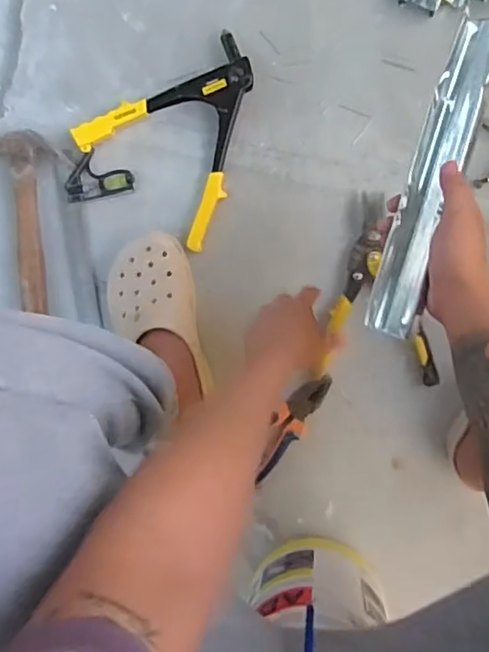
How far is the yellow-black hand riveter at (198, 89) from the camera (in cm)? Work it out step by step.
Endpoints: (231, 34), (70, 201)
Physical size: about 30.5 cm
Apparent size = sqrt((231 - 70)^2 + (201 - 34)^2) = 232 px
Focal length: about 580 px
Depth = focal length * physical size / apparent size = 580 * 30.5 / 232 = 76.2 cm
